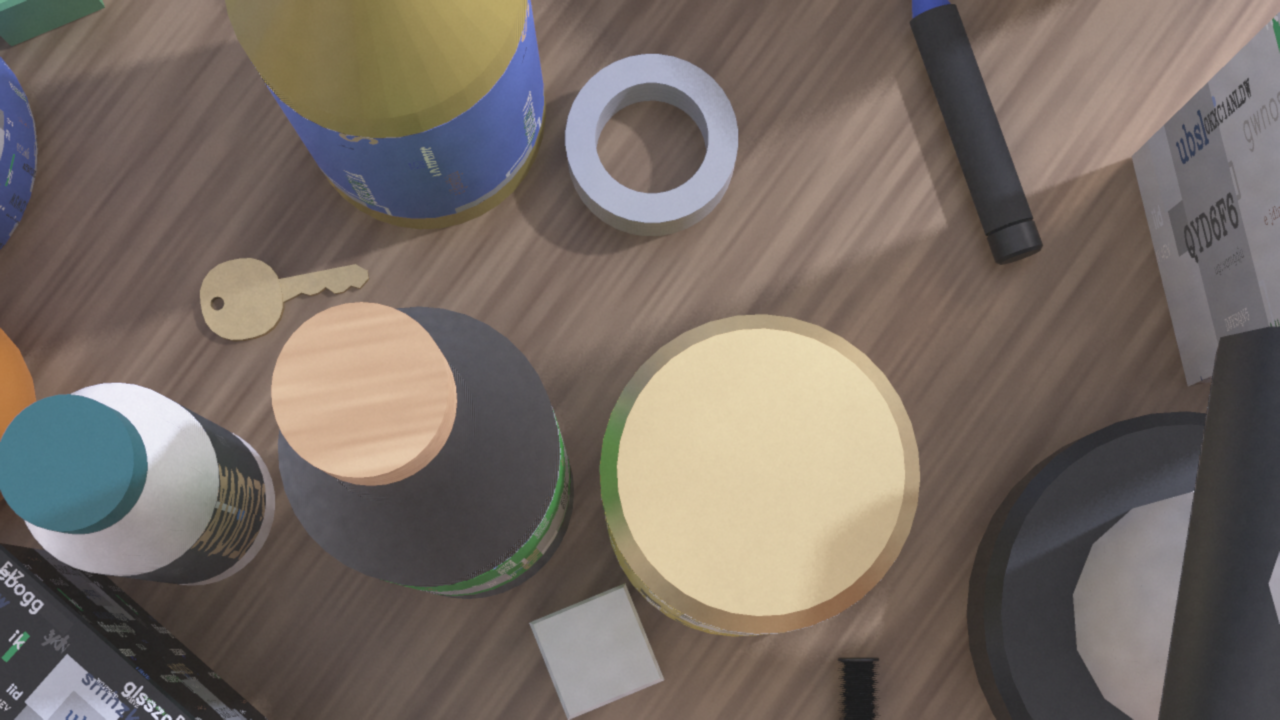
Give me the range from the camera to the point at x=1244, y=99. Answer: 48.4 cm.
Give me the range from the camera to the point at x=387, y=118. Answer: 46.0 cm.
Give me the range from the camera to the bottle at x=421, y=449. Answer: 34.0 cm.
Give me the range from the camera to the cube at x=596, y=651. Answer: 53.7 cm.
